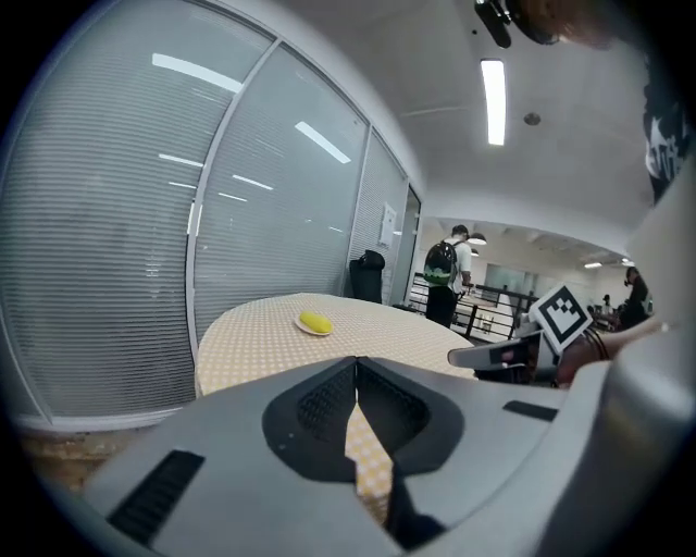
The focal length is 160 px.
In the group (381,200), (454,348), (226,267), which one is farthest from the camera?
(381,200)

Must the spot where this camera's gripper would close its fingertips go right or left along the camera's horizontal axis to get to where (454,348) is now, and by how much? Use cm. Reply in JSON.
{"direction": "right", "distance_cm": 38.0}

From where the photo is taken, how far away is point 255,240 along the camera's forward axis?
0.776 metres

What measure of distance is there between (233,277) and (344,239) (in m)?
0.869

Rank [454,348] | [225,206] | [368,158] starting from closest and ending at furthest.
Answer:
[454,348]
[225,206]
[368,158]

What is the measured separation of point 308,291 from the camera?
3.720ft

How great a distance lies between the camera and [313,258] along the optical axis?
1.116 metres

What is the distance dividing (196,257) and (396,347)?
2.909 feet

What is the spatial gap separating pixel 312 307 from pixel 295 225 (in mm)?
515

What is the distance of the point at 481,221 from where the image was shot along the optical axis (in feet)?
7.574

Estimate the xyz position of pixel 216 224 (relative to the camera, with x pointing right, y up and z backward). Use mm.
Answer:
(-603, 244, -611)

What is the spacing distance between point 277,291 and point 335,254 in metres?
0.537

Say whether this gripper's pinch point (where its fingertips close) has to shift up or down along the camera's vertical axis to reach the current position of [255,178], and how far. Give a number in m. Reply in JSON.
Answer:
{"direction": "up", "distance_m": 0.555}

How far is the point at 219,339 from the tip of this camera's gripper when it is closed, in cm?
43.9

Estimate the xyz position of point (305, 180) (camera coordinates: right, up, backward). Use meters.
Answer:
(-0.278, 0.613, -0.921)

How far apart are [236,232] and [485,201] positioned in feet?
11.334

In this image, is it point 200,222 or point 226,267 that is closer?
point 200,222

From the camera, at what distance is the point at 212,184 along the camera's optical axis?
545 mm

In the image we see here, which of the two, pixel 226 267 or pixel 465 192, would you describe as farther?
pixel 465 192

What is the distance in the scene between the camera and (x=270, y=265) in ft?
2.866

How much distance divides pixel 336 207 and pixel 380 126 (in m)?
1.178

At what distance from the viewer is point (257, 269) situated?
2.680 feet

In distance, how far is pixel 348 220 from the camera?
1.319m

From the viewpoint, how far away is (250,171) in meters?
0.661

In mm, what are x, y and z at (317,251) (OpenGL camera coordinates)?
(-227, 184, -1128)

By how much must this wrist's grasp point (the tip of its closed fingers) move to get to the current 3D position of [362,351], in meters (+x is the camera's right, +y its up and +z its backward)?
(0.030, -0.162, -0.343)
